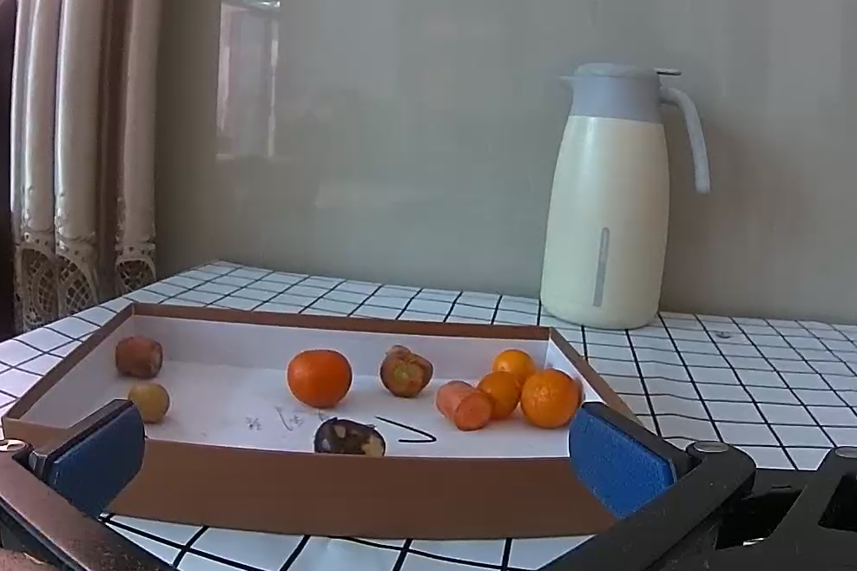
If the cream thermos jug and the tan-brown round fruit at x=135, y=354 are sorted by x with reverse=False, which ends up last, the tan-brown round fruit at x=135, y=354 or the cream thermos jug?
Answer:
the cream thermos jug
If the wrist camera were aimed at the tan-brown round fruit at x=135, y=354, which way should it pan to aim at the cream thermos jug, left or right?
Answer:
right
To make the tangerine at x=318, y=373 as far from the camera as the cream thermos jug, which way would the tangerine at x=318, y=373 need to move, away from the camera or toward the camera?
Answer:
away from the camera
